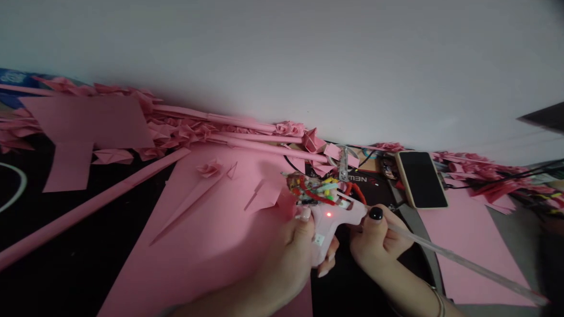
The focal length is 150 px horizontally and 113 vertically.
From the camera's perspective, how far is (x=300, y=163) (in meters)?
0.31

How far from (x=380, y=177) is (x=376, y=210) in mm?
226

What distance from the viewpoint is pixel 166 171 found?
0.23 metres

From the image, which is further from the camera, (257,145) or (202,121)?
(257,145)

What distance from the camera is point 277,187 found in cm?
23.0

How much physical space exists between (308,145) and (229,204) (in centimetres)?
20.8

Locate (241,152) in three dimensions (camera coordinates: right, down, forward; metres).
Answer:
(-0.074, -0.014, 0.280)

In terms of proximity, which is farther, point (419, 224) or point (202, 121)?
point (419, 224)

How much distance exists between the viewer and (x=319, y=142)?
0.31 metres

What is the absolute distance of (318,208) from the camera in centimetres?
17.2

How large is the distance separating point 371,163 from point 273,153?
0.840 ft

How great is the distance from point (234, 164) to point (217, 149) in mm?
48

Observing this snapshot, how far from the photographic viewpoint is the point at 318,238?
0.540 feet

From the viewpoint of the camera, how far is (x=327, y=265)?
16.1 centimetres

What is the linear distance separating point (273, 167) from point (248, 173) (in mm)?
50

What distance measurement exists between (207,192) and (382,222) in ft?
0.75

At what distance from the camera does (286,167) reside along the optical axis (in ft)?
0.97

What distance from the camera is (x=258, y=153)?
0.954 ft

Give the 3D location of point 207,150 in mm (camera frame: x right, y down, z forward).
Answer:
(-130, -19, 264)

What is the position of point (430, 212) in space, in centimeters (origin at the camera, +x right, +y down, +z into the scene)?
(30.5, 14.7, 30.4)
